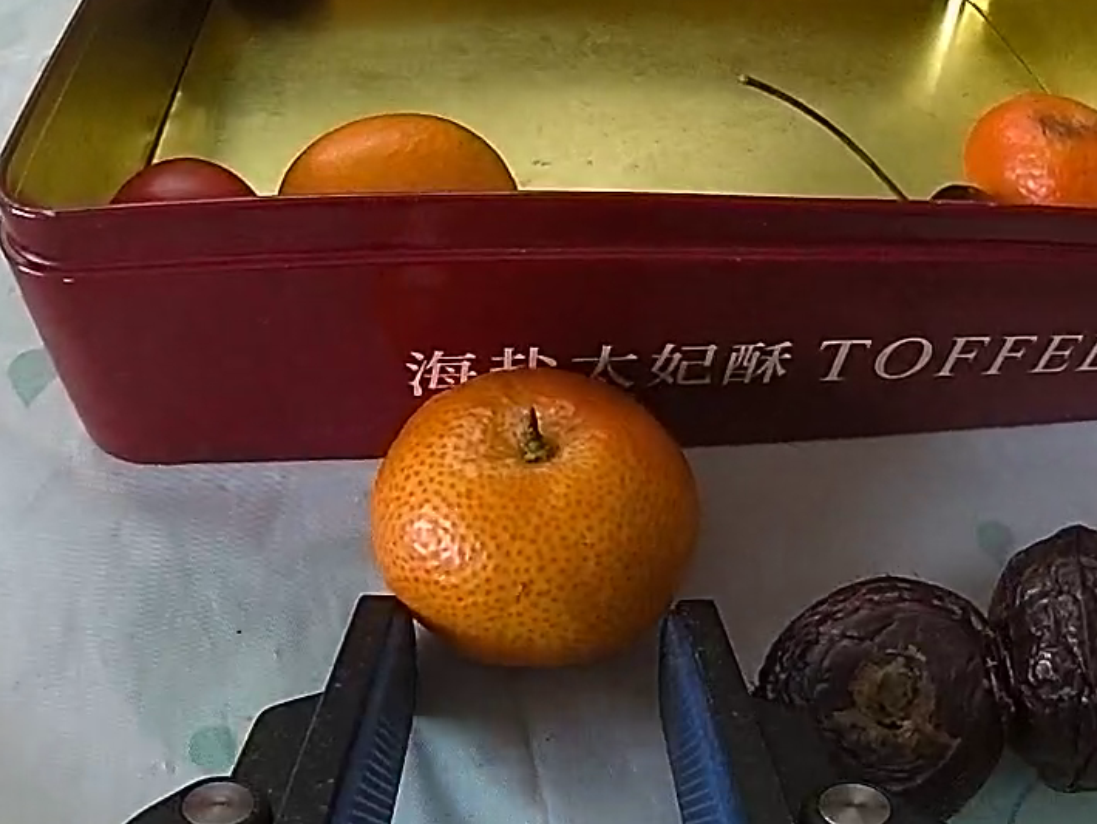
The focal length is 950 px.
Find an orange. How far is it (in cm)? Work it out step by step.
Pixel: (527, 506)
Endpoints: (371, 517), (696, 517)
Size in pixels = 696 - 371 = 325 px
Physical size ~ 4.0 cm
Distance from the camera = focal length * physical size / size in pixels = 950 * 4.0 / 325 = 11.7 cm
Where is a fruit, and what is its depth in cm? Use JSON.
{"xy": [896, 667], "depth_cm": 10.6}
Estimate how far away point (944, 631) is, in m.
0.11
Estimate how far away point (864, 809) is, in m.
0.07
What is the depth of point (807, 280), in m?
0.13
